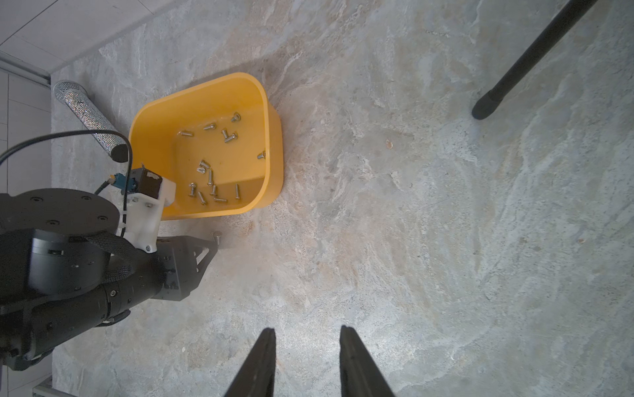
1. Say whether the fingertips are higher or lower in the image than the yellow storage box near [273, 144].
Lower.
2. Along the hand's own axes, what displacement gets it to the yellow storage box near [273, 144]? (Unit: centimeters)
4.6 centimeters to the left / 3.2 centimeters up / 22.1 centimeters forward.
